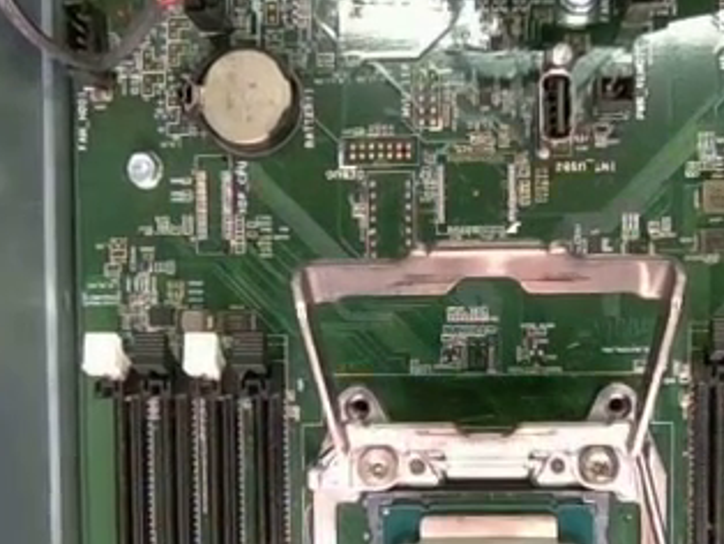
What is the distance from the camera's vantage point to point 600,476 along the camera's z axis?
0.185 metres

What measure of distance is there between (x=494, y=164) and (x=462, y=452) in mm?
62

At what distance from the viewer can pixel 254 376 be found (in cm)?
18.7

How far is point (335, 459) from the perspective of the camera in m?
0.194

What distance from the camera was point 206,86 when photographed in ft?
0.662

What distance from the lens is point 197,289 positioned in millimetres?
205

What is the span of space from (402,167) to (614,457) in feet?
0.252

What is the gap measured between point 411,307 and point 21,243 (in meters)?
0.081

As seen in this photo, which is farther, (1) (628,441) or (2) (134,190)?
(2) (134,190)

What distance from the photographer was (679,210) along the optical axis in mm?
192

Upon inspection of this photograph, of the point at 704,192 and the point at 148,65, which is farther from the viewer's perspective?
the point at 148,65

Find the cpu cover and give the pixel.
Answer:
(489,273)

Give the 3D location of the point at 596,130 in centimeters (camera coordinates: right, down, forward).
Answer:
(5.0, -3.0, 19.5)

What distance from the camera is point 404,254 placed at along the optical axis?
0.653 feet

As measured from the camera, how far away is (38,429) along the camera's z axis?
195 millimetres

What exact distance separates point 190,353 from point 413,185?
5.9 centimetres

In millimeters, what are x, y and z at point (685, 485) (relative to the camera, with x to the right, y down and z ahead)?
(69, 45, 186)
